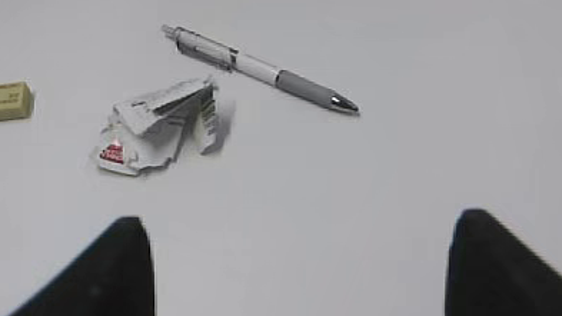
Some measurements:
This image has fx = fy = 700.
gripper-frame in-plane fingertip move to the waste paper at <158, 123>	left: 8 centimeters, down: 9 centimeters
